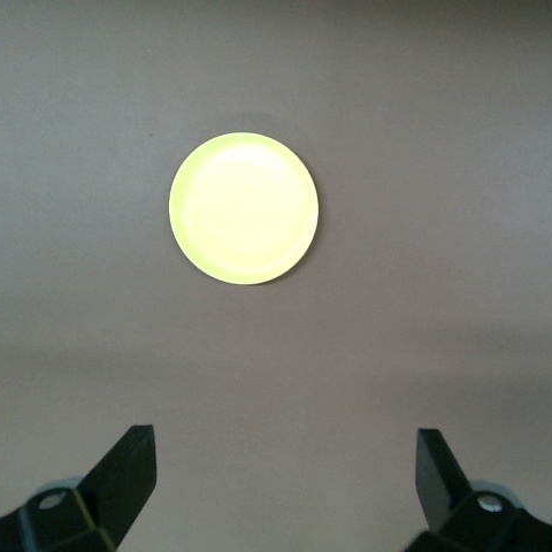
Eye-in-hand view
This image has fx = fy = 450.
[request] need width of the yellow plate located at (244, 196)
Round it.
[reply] 19 centimeters
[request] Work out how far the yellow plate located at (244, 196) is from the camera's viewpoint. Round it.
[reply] 56 centimeters
